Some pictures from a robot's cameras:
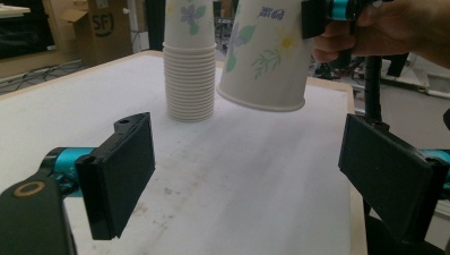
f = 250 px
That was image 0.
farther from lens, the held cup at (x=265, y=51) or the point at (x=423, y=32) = point at (x=423, y=32)
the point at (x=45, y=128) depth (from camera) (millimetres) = 321
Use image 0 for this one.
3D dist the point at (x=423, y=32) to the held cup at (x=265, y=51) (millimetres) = 193
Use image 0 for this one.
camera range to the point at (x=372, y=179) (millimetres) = 80
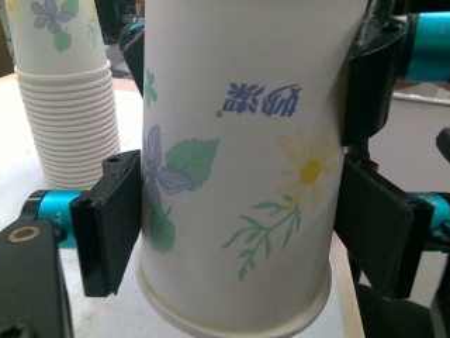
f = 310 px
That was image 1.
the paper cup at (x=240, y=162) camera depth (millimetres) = 70
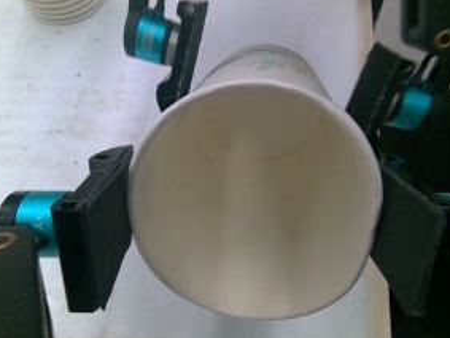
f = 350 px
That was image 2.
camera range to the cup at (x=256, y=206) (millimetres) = 135
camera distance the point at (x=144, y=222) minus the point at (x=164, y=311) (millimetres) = -96
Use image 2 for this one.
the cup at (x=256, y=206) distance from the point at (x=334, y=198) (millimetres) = 35
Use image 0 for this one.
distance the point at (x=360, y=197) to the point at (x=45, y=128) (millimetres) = 384
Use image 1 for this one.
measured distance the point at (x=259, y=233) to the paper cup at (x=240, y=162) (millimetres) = 18
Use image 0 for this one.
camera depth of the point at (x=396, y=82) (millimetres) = 2586
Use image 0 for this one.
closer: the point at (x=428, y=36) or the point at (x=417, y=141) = point at (x=428, y=36)
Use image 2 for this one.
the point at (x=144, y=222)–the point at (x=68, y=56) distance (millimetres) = 208
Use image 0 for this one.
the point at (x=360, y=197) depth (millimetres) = 243
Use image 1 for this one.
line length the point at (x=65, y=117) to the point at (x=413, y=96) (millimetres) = 3175
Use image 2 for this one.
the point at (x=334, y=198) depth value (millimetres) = 108
